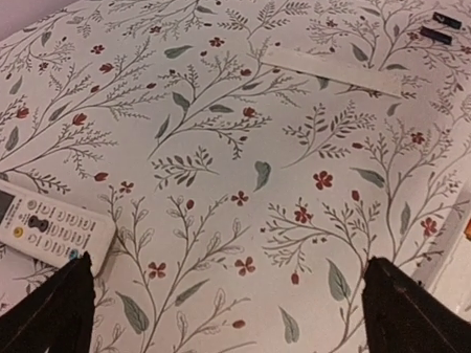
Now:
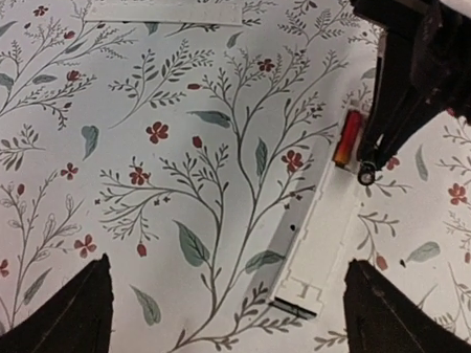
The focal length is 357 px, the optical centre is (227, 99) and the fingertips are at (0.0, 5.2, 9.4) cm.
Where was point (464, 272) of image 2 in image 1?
out of view
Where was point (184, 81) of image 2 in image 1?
[350, 139]
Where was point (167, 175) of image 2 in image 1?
[327, 219]
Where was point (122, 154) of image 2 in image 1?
[290, 193]
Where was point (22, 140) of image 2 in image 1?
[196, 161]
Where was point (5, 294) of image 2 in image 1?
[157, 293]
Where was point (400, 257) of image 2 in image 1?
out of view
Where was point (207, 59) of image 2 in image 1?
[370, 122]
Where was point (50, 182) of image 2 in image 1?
[220, 204]
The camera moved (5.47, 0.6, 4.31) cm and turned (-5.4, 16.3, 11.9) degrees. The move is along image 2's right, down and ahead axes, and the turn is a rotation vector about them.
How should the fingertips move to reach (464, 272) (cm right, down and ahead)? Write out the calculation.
Same point in image 1: out of view, so can't triangulate
Depth ≈ 18.6 cm
Right of the camera ≈ 16.1 cm
Down from the camera ≈ 11.8 cm
Offset = (right, down, depth) - fingertips = (16.1, 11.8, 18.6) - (0.0, 5.2, 9.4) = (16.1, 6.6, 9.2) cm
Between the fingers? no
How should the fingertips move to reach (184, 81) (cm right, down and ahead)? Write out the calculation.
Same point in image 1: (350, 139)
Lens distortion: too large to triangulate
Depth ≈ 27.7 cm
Right of the camera = (x - centre x) · depth / focal length = (184 - 227) · 27.7 / 357 = -3.3 cm
Down from the camera = (y - centre y) · depth / focal length = (81 - 99) · 27.7 / 357 = -1.4 cm
Offset = (right, down, depth) - fingertips = (-3.3, -1.4, 27.7) - (0.0, 5.2, 9.4) = (-3.3, -6.6, 18.3) cm
Between the fingers? no
